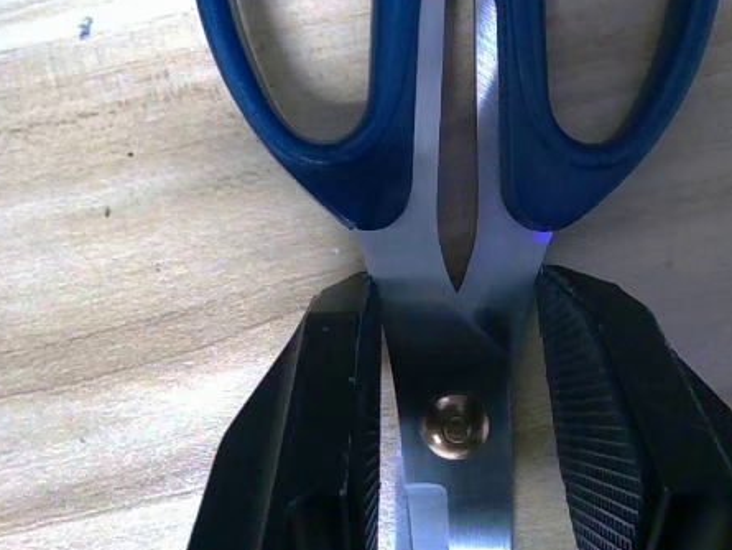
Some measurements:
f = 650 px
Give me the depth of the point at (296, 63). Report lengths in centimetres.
around 10.3 centimetres
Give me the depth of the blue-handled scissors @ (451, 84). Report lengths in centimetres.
around 10.4 centimetres
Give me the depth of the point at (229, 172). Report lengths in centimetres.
around 11.1 centimetres
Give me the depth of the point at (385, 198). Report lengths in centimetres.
around 10.1 centimetres
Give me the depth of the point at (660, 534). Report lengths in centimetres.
around 6.2 centimetres
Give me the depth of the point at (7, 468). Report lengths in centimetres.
around 12.2 centimetres
